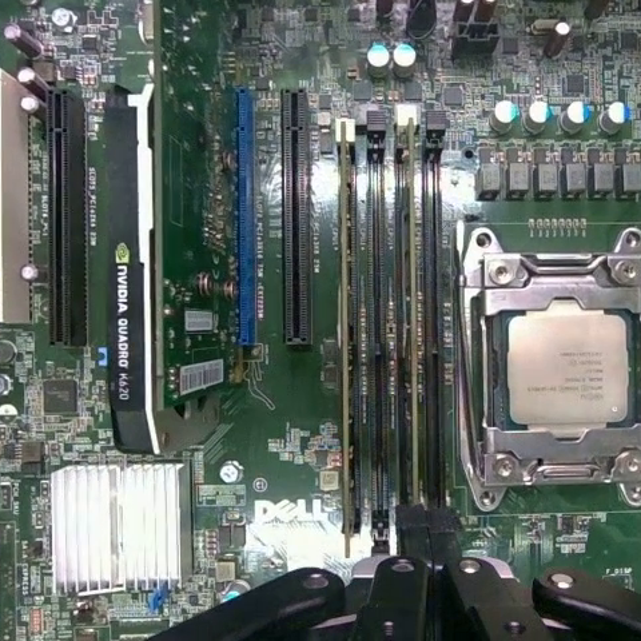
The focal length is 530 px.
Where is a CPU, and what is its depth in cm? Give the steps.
Position in the image: (568, 353)
Edges: (568, 301), (568, 429)
Size in pixels = 429 − 301 = 128 px
Actual size ≈ 4.6 cm
Depth = focal length × actual size ÷ size in pixels = 530 × 4.6 ÷ 128 = 19.0 cm
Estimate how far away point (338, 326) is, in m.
0.191
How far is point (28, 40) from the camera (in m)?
0.183
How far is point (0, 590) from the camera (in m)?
0.188
